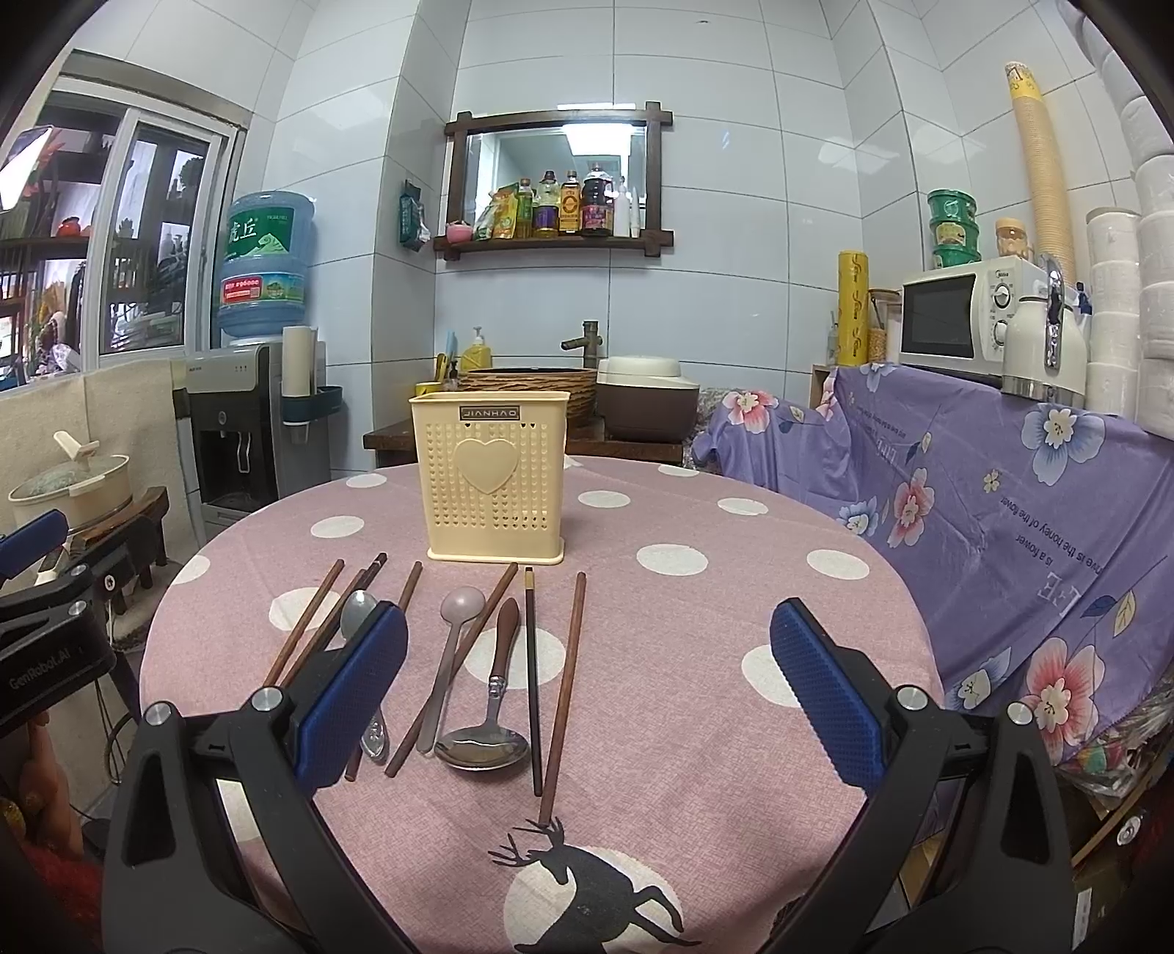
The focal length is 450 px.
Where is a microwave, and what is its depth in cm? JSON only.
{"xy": [955, 312], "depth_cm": 69.6}
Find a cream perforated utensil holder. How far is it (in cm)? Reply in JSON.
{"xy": [486, 448], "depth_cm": 38.7}
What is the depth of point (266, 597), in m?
0.316
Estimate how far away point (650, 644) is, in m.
0.303
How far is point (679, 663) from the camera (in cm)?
28.0
